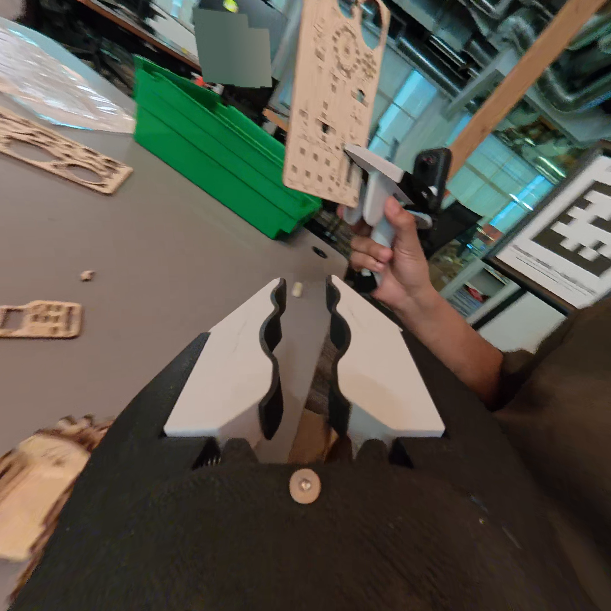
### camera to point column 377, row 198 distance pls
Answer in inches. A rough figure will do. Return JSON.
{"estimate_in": 10}

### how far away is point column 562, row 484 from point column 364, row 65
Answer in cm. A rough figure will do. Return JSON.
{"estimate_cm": 34}

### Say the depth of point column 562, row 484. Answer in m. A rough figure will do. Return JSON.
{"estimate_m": 0.16}

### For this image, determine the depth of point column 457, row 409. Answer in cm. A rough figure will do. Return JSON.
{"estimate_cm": 7}

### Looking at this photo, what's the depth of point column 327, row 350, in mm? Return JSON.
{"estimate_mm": 345}

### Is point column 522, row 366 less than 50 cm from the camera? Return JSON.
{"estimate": true}

